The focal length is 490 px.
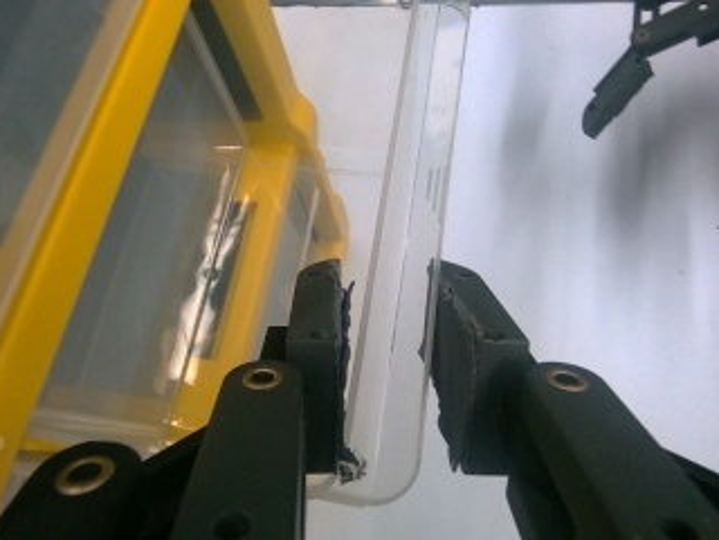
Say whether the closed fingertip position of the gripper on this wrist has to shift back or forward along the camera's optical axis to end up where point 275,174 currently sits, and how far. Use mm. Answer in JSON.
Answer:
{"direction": "forward", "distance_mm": 84}

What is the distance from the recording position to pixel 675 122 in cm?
31.4

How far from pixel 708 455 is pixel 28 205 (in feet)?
0.997

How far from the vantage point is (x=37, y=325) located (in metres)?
0.084

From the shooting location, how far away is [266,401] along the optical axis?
6.6 centimetres

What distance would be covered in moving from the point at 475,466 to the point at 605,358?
0.221 metres

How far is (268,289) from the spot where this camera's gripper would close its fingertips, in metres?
0.082

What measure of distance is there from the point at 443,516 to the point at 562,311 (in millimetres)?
129

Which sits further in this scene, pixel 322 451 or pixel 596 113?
pixel 596 113

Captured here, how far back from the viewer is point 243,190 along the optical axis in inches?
7.72

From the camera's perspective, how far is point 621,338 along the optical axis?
0.272 meters

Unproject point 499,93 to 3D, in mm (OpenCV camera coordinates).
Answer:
(96, -121, 337)

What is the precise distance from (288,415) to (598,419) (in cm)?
4.0

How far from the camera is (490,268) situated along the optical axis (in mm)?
294

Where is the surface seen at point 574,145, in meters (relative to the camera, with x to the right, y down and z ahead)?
(0.137, -0.080, 0.316)

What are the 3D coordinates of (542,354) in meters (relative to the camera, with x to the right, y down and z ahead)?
(0.101, 0.047, 0.274)

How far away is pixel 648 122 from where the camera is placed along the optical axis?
316 mm

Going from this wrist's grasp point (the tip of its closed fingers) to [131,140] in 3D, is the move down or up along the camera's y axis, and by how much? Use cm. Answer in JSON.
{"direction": "up", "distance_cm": 3.5}

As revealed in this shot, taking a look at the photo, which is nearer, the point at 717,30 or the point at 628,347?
the point at 717,30

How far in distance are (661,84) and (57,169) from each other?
0.361 m

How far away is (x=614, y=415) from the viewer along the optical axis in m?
0.064

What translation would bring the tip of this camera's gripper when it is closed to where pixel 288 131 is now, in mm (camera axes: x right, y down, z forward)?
(-34, -63, 82)

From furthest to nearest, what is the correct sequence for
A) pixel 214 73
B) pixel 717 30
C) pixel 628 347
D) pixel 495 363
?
pixel 628 347
pixel 717 30
pixel 214 73
pixel 495 363

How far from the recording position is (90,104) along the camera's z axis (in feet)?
0.308

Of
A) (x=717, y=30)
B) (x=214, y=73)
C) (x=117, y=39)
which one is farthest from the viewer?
(x=717, y=30)

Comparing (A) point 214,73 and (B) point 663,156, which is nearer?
(A) point 214,73
